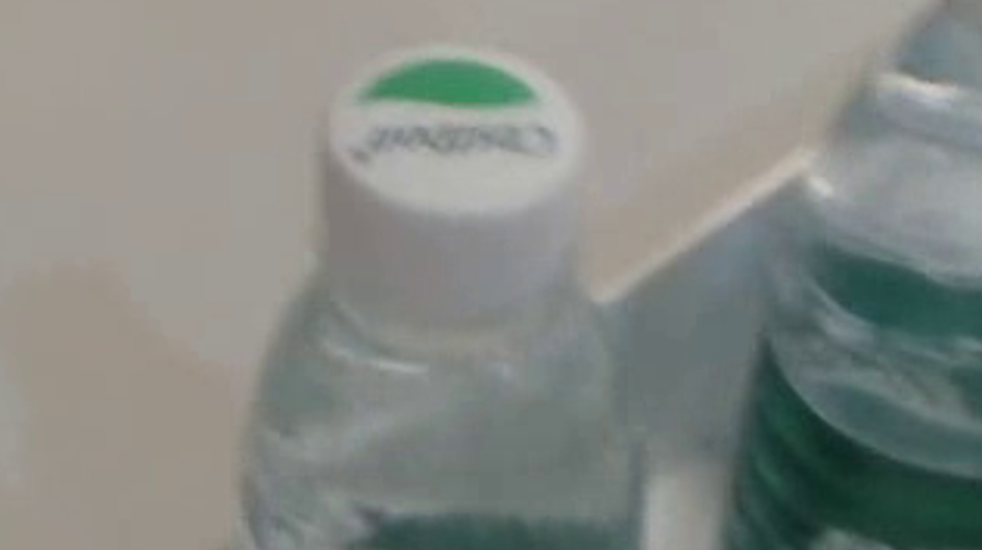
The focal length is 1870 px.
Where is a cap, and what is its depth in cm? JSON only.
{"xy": [455, 147], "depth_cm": 22.2}
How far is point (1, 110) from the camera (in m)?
0.518
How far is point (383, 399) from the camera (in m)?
0.240
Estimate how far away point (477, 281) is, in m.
0.224
